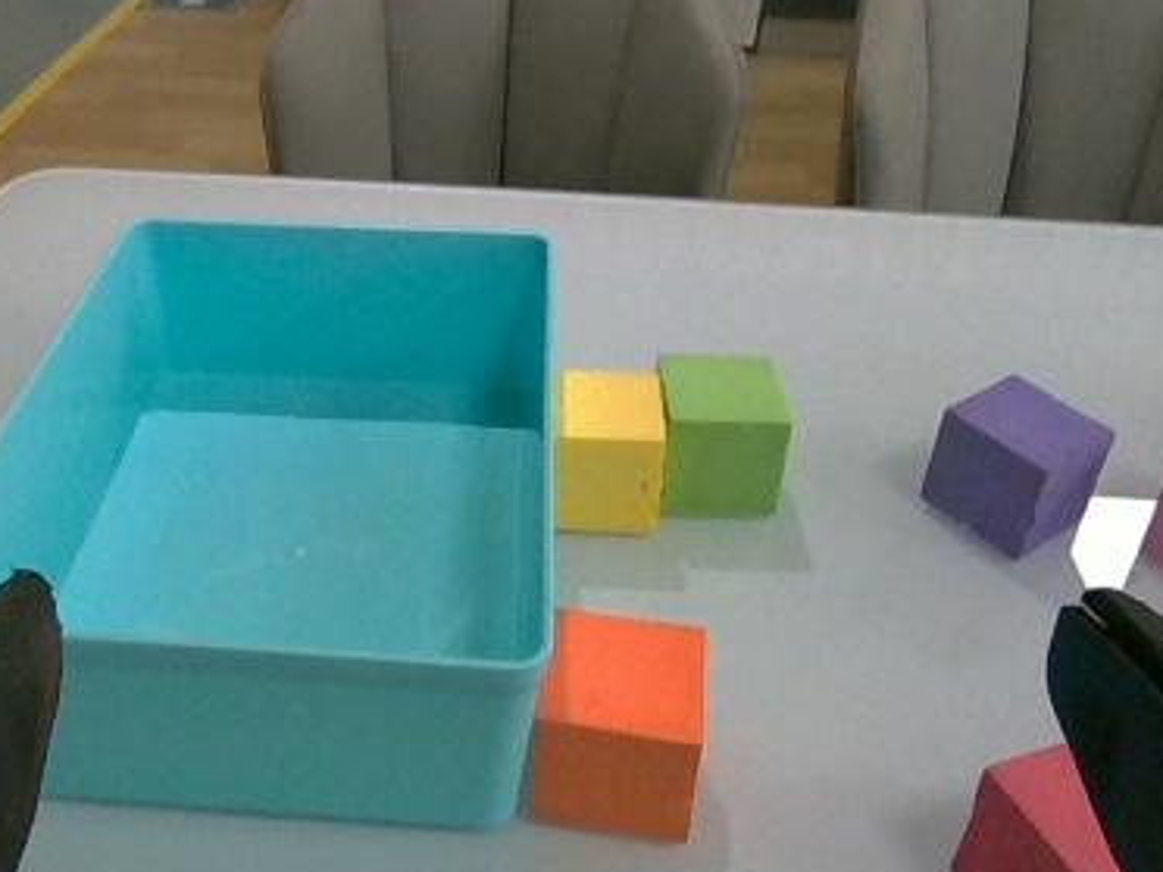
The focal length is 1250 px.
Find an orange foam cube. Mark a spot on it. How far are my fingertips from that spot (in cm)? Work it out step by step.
Where the fingertips would meet: at (543, 623), depth ≈ 10.2 cm
Orange foam cube: at (617, 736), depth ≈ 45.0 cm
Forward = object depth - fingertip depth = 45.0 - 10.2 = 34.8 cm
Right of the fingertips ≈ 5.7 cm
Down from the fingertips ≈ 11.4 cm
Total distance = sqrt(forward^2 + right^2 + down^2) = sqrt(34.8^2 + 5.7^2 + 11.4^2) = 37.1 cm
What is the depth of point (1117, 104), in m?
1.107
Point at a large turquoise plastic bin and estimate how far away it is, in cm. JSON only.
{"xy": [270, 461], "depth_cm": 68.0}
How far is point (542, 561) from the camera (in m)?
0.463
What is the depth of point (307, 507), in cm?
64.5
